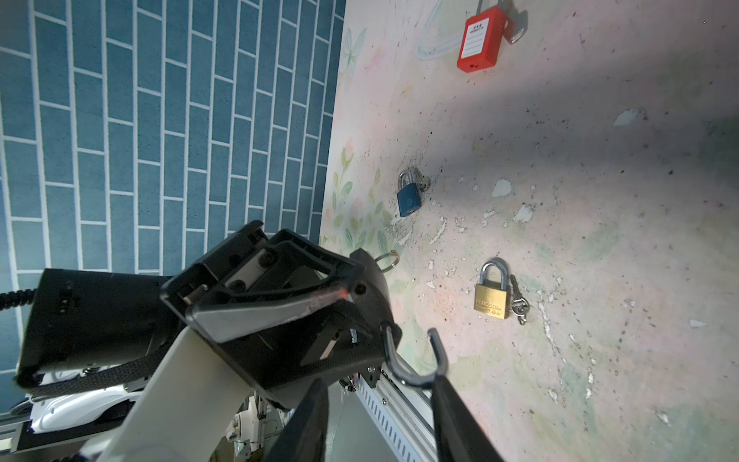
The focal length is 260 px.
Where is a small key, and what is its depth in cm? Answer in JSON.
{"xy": [519, 303], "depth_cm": 25.1}
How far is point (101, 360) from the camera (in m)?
0.16
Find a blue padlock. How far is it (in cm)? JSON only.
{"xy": [412, 181], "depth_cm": 38.1}
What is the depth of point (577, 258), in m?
0.21
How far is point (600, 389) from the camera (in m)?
0.20
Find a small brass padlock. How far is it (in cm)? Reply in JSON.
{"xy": [491, 297], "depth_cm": 26.7}
